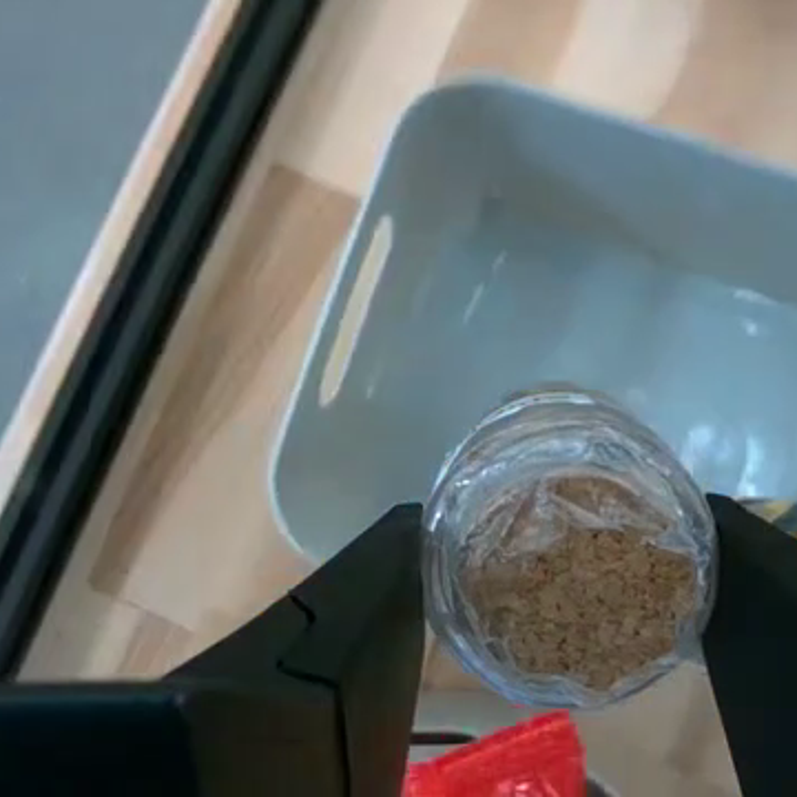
1. Measure the width of the small round spice jar from the image. Answer in a sentence.
Side to side, the width of the small round spice jar is about 4.0 centimeters.
2. Say the depth of the small round spice jar. Answer in a sentence.
The small round spice jar has a depth from the camera of 8.7 centimeters.
